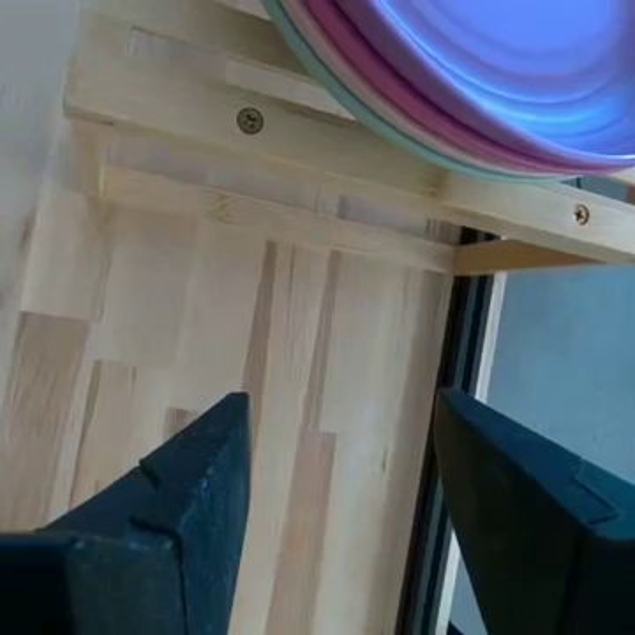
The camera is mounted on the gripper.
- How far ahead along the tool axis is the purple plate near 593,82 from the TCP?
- 3.9 inches.
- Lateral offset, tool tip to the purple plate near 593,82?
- Right 3.3 inches.
